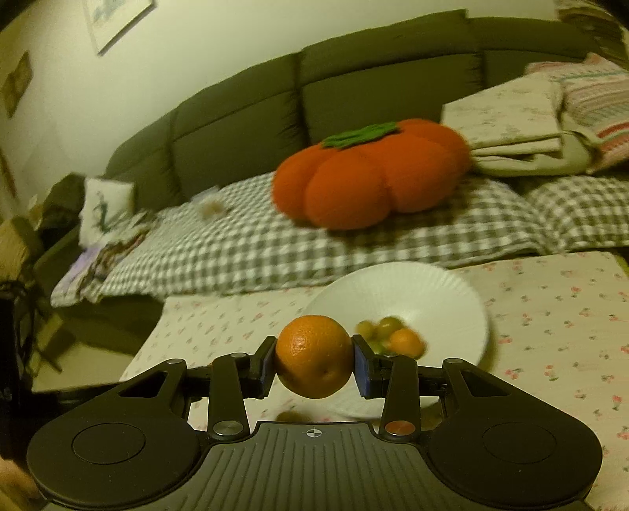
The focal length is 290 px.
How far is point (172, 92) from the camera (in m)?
1.05
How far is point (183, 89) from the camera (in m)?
1.04
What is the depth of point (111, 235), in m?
0.99
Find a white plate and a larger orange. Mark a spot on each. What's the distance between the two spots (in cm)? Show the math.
White plate: pixel (431, 298), depth: about 32.6 cm
Larger orange: pixel (313, 348), depth: about 11.3 cm
Offset in the image plane: about 13.7 cm
Depth offset = 32.6 - 11.3 = 21.3 cm
Total distance = sqrt(offset in the image plane^2 + depth offset^2) = sqrt(13.7^2 + 21.3^2) = 25.3 cm
